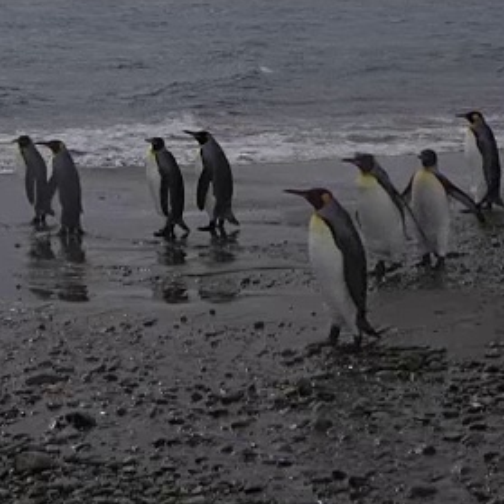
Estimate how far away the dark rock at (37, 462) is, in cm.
449.2
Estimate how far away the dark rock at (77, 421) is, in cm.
492.6
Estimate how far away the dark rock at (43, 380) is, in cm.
546.1
